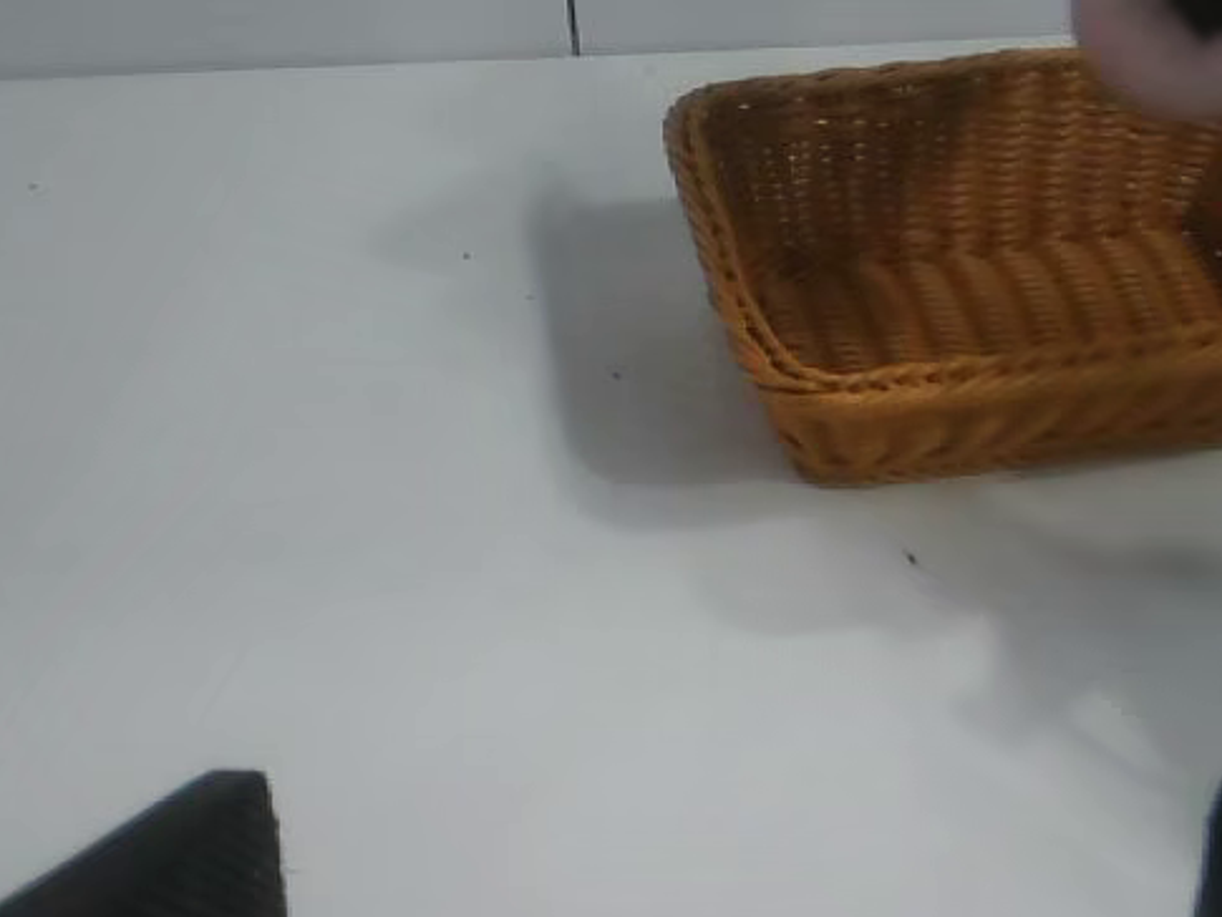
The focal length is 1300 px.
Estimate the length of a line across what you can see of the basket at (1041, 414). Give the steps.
Actual span ≈ 15.9 cm
Edges: (1061, 49), (1131, 456)
Span in the image = sqrt((1131 - 1061)^2 + (456 - 49)^2) = 413 px
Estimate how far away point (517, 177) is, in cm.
56.6
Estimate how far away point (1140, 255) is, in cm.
53.7
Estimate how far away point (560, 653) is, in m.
0.411
